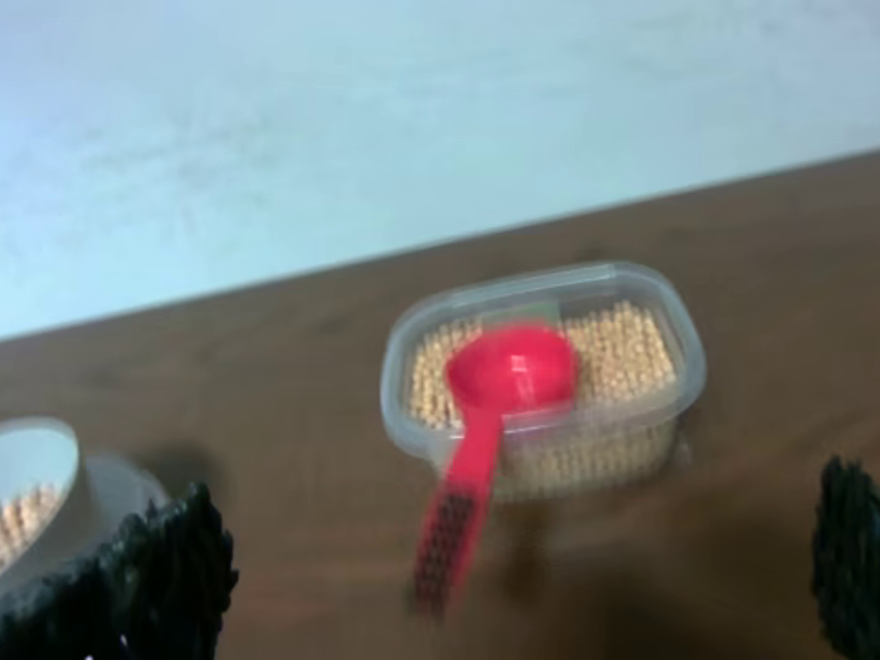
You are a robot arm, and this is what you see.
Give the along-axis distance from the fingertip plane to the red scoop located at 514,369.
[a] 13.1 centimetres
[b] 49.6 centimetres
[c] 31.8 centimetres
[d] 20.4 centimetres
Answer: [d] 20.4 centimetres
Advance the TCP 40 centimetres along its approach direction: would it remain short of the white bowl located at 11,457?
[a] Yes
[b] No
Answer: [b] No
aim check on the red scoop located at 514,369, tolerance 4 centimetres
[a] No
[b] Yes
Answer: [a] No
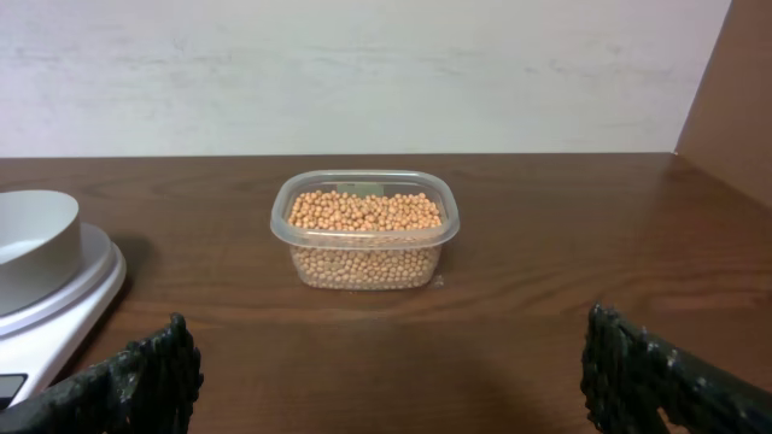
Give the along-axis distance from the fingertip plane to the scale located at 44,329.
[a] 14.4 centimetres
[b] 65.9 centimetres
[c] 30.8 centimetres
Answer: [a] 14.4 centimetres
